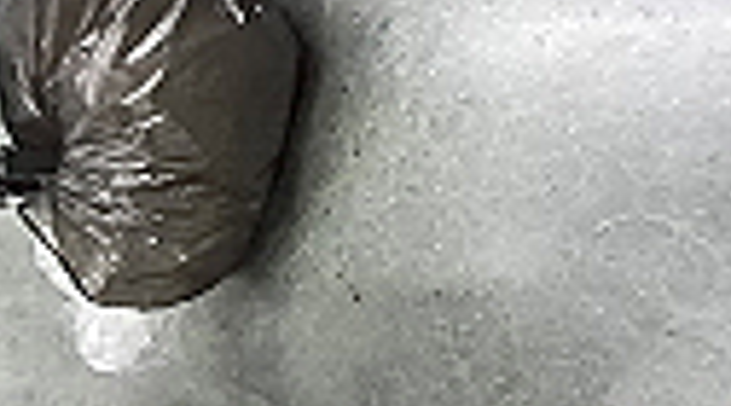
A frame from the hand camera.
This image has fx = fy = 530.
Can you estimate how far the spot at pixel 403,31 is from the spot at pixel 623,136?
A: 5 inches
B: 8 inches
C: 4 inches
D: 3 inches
B

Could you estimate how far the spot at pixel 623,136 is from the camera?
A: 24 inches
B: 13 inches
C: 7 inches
B

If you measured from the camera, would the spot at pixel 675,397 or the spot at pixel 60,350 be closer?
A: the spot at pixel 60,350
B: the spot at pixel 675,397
B

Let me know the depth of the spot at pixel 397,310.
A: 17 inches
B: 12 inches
A

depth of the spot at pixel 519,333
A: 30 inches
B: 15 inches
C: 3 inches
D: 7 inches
B

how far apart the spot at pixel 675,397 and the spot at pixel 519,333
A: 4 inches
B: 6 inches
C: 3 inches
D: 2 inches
A

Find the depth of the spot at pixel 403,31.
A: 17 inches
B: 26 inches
A

